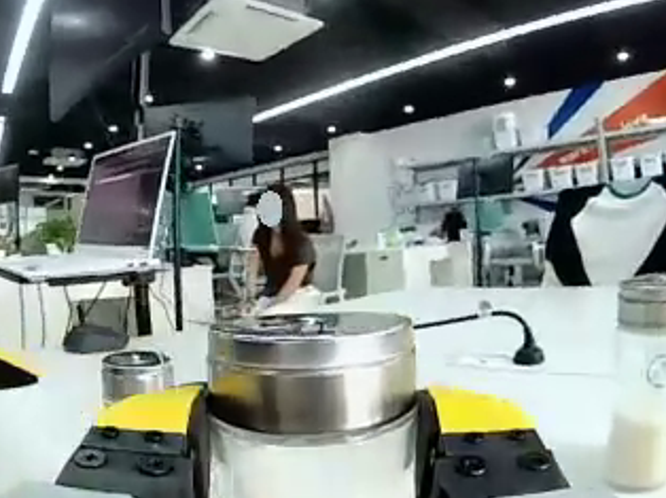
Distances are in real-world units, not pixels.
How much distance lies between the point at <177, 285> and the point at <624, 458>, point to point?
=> 1.92 m
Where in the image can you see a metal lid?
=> <312, 374>
